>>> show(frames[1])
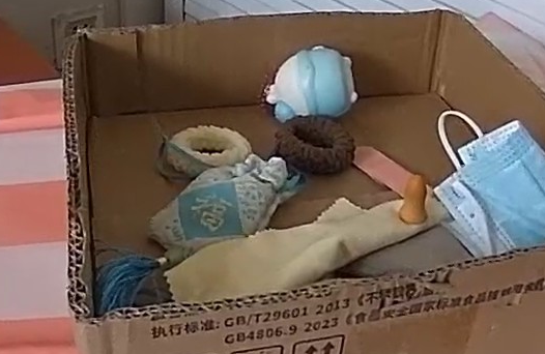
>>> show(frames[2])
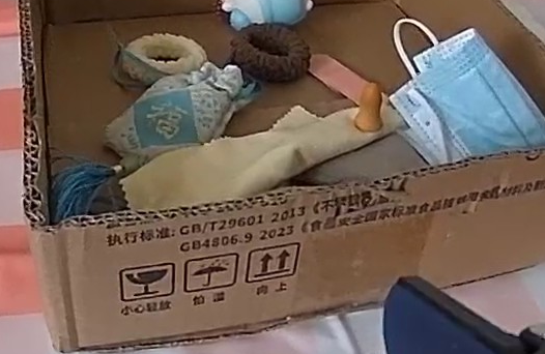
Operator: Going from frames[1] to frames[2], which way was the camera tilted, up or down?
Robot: down
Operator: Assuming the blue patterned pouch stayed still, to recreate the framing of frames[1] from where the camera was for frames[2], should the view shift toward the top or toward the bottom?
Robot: toward the top
